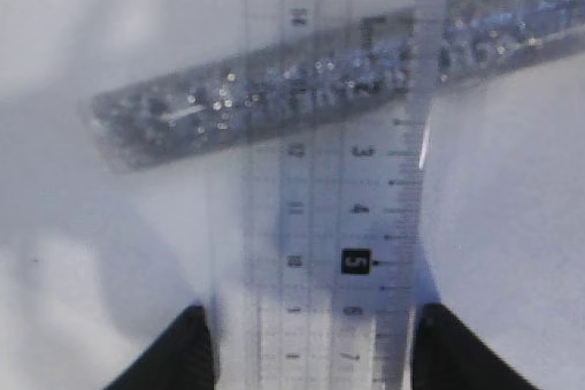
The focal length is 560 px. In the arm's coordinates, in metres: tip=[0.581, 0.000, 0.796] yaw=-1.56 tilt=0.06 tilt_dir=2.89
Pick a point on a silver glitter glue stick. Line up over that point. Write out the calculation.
Silver glitter glue stick: pixel (384, 66)
Spot straight below the gripper: (310, 321)
Gap right in the picture ~ 0.012 m
Gap up in the picture ~ 0.056 m
Picture right, in the arm's axes = (cos(yaw), sin(yaw)) = (cos(-1.56), sin(-1.56)) = (0.011, -1.000)
Picture up, in the arm's axes = (-sin(yaw), cos(yaw)) = (1.000, 0.011)
Move = gap right * picture right + gap up * picture up = 0.012 * (0.011, -1.000) + 0.056 * (1.000, 0.011) = (0.056, -0.011) m
New position = tip + move = (0.581, 0.000) + (0.056, -0.011) = (0.637, -0.011) m
Length of the move = sqrt(0.056**2 + (-0.011)**2) = 0.057 m
Already lined up (within 0.02 m)? 0.057 >= 0.02, so no
